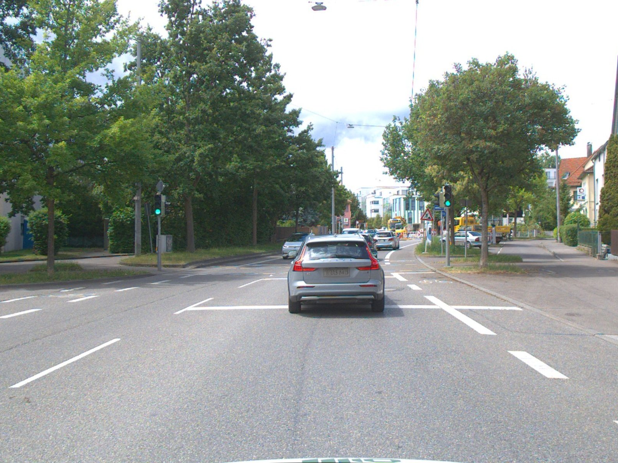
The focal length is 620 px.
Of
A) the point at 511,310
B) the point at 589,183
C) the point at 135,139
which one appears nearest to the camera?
the point at 511,310

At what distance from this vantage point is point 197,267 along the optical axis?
1199 inches

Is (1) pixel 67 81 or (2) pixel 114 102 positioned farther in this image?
(2) pixel 114 102

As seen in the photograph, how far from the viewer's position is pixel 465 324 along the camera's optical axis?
34.2 feet

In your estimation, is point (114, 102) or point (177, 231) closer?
point (114, 102)

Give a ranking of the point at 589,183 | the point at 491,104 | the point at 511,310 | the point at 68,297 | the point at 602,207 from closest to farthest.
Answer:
1. the point at 511,310
2. the point at 68,297
3. the point at 491,104
4. the point at 602,207
5. the point at 589,183

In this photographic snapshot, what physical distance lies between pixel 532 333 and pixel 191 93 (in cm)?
3103

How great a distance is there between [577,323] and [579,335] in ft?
3.70

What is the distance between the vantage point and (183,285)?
65.6ft

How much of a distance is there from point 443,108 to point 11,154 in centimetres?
1432

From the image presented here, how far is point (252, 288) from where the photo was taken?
18.0 m

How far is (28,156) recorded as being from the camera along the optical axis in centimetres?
2162

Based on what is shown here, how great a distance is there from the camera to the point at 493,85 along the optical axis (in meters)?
20.1

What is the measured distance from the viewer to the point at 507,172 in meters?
21.7

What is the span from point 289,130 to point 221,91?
16033 millimetres

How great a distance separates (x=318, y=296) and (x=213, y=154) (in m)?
21.8

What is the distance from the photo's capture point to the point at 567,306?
12629 millimetres

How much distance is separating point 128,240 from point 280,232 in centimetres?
2469

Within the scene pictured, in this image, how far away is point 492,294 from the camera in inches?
596

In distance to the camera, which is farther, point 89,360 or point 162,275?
point 162,275

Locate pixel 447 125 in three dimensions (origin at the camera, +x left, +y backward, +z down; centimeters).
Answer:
(-470, -2105, -343)

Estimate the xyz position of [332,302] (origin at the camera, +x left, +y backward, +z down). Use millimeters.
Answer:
(-433, -11393, 1234)

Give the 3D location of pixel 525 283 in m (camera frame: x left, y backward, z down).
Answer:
(-6.17, -17.66, 1.41)
